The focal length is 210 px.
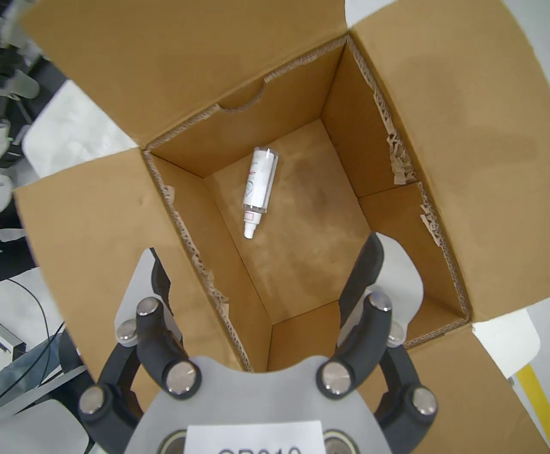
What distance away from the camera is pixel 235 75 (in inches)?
7.56

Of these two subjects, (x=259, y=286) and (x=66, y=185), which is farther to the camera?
(x=259, y=286)

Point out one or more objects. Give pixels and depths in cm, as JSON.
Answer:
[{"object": "box", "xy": [429, 128], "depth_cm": 16.4}, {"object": "bottle", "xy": [259, 188], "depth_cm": 32.2}]

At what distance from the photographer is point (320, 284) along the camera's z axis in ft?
1.189

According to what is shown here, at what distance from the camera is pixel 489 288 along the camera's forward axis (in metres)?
0.178

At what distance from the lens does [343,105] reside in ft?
0.796

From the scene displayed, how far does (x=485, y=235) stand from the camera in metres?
0.170

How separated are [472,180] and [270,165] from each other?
0.238m

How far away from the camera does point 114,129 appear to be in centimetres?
38.3

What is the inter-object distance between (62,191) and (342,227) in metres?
0.366

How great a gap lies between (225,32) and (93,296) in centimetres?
27.0

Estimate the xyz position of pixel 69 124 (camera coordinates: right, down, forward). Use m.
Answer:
(-0.387, -0.222, 0.392)

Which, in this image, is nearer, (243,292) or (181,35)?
(181,35)

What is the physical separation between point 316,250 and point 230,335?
0.662ft

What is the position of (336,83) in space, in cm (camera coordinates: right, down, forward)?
(8.7, -18.0, 23.5)

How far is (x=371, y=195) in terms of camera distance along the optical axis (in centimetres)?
28.8

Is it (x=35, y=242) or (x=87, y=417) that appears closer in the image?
(x=87, y=417)

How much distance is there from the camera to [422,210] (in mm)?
194
